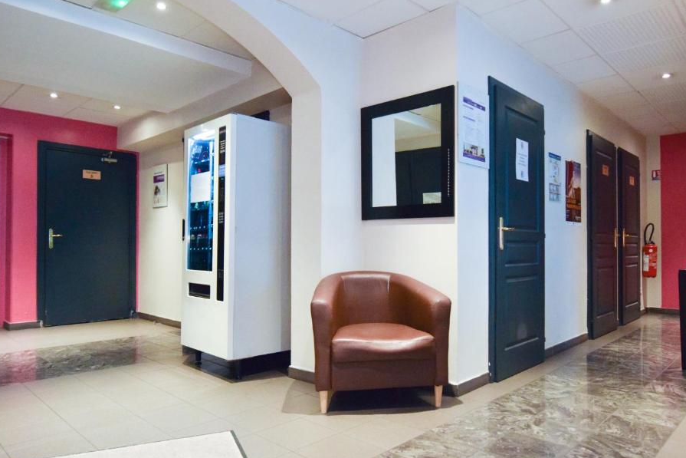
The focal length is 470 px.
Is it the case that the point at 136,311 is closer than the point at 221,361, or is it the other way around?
the point at 221,361

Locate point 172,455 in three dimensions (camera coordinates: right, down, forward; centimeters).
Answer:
(-83, 110, 228)

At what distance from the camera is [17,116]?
19.9 feet

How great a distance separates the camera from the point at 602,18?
11.8ft

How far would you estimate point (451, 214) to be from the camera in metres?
3.29

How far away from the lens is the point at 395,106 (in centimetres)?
362

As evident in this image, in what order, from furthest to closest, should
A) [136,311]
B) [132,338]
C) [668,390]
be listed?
1. [136,311]
2. [132,338]
3. [668,390]

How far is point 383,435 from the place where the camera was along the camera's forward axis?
99.5 inches

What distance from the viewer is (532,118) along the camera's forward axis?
13.6 feet

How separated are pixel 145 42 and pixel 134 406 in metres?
2.82

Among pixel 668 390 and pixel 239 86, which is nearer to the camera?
pixel 668 390

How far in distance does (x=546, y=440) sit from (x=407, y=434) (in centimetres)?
72

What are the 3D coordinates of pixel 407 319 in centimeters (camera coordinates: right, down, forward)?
(45, 63, 328)

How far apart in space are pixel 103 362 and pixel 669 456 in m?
4.22

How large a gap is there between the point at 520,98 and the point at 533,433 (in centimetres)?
267

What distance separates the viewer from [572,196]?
4.97 metres

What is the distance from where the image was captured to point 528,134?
4060mm

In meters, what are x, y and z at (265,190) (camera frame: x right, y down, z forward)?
(-0.65, -0.32, 3.95)

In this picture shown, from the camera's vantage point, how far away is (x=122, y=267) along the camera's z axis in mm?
6882

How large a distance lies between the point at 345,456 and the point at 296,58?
2658 mm

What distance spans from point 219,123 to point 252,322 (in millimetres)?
1649

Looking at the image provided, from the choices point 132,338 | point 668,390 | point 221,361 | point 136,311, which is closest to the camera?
point 668,390

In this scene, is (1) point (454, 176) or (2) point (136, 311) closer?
(1) point (454, 176)
